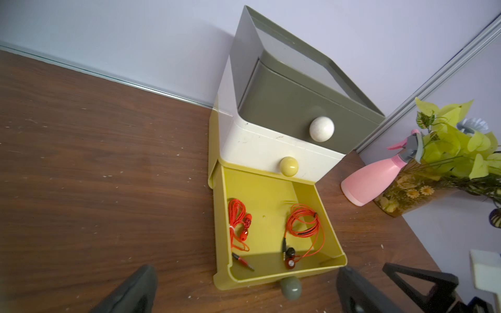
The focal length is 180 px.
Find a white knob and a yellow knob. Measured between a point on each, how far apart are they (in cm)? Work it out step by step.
White knob: at (322, 124), depth ~ 21.4 cm
Yellow knob: at (289, 166), depth ~ 26.4 cm
Offset across the image ~ 5.6 cm
Depth offset = 26.4 - 21.4 = 5.0 cm
Distance = sqrt(offset across the image**2 + depth offset**2) = sqrt(5.6**2 + 5.0**2) = 7.5 cm
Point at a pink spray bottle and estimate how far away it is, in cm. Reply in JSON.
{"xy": [364, 185], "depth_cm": 46.5}
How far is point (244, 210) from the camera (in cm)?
30.1
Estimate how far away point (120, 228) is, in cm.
22.2
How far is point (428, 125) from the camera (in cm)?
48.8
